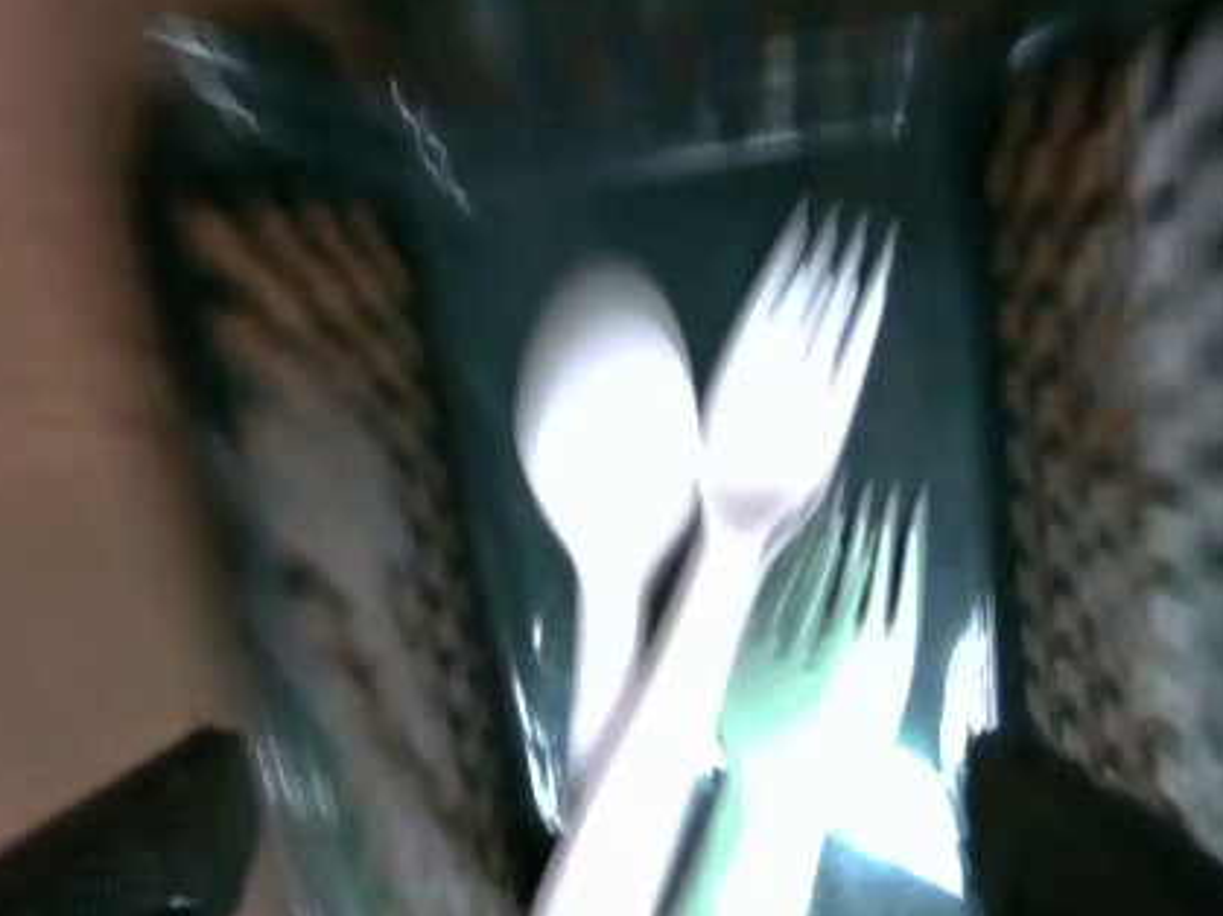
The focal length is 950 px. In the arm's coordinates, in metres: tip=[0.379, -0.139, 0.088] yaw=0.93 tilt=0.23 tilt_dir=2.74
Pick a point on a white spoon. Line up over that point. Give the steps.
White spoon: at (608, 439)
Going straight down, the gripper lands at: (617, 504)
Offset right in the picture ≈ -0.002 m
Offset up in the picture ≈ 0.012 m
Picture right, in the arm's axes = (cos(yaw), sin(yaw)) = (cos(0.93), sin(0.93)) = (0.598, 0.802)
Picture up, in the arm's axes = (-sin(yaw), cos(yaw)) = (-0.802, 0.598)
Move = offset right × picture right + offset up × picture up = -0.002 × (0.598, 0.802) + 0.012 × (-0.802, 0.598) = (-0.011, 0.006) m
Target = tip + move = (0.379, -0.139) + (-0.011, 0.006) = (0.368, -0.133) m
Length of the move = √((-0.011)² + 0.006²) = 0.013 m
Lined up before the move (within 0.02 m)? 0.013 < 0.02, so yes
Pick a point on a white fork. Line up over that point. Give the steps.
White fork: at (804, 336)
Going straight down, the gripper lands at: (617, 504)
Offset right in the picture ≈ 0.035 m
Offset up in the picture ≈ 0.033 m
Picture right, in the arm's axes = (cos(yaw), sin(yaw)) = (cos(0.93), sin(0.93)) = (0.598, 0.802)
Picture up, in the arm's axes = (-sin(yaw), cos(yaw)) = (-0.802, 0.598)
Move = offset right × picture right + offset up × picture up = 0.035 × (0.598, 0.802) + 0.033 × (-0.802, 0.598) = (-0.006, 0.048) m
Target = tip + move = (0.379, -0.139) + (-0.006, 0.048) = (0.373, -0.091) m
Length of the move = √((-0.006)² + 0.048²) = 0.048 m
Lined up before the move (within 0.02 m)? 0.048 ≥ 0.02, so no
